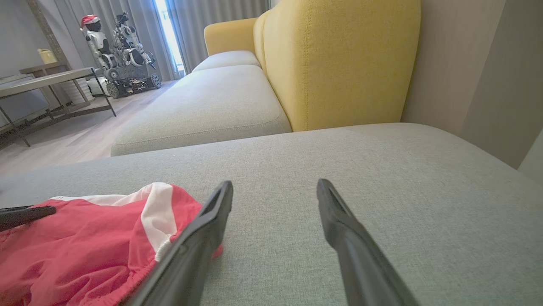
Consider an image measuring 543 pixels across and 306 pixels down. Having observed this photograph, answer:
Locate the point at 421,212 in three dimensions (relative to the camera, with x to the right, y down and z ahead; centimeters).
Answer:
(16.7, 4.8, 23.0)

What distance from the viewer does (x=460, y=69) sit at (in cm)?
42.0

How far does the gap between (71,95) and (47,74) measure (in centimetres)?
43.3

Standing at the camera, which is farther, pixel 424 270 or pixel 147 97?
pixel 147 97

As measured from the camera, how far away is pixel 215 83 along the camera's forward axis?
97.9 cm

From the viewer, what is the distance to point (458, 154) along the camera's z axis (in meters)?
0.33

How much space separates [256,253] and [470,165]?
1.083ft

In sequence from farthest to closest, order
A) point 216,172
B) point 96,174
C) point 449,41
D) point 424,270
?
point 449,41 > point 96,174 > point 216,172 > point 424,270

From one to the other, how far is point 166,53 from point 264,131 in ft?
11.54

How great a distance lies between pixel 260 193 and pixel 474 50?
0.50 metres

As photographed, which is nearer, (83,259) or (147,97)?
(83,259)

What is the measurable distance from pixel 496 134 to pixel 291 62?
1.662 feet

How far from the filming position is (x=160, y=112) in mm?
706

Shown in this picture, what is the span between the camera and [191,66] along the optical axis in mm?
3390

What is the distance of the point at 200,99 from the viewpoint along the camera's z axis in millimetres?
769

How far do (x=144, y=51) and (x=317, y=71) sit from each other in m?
3.34

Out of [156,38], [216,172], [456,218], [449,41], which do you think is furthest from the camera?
[156,38]

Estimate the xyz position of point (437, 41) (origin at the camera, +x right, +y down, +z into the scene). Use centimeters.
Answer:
(37.7, -29.1, 45.7)

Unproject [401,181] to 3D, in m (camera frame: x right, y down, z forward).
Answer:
(0.172, 0.015, 0.275)

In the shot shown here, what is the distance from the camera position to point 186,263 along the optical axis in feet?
0.22

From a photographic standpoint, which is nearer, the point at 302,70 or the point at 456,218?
the point at 456,218

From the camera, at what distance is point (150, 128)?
63.0 cm

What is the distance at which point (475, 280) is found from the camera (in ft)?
0.55
